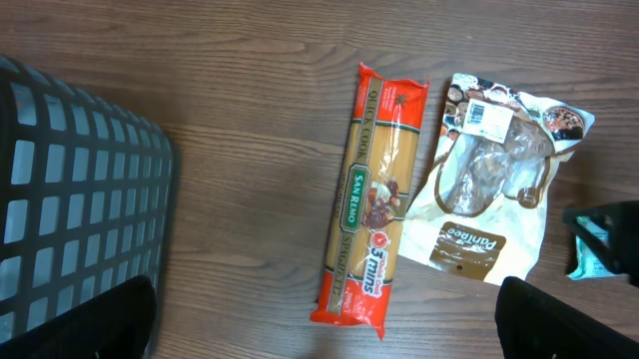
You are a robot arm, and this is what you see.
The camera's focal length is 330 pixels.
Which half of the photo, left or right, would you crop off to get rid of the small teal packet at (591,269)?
right
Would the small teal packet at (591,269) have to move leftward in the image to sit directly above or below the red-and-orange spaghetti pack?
yes
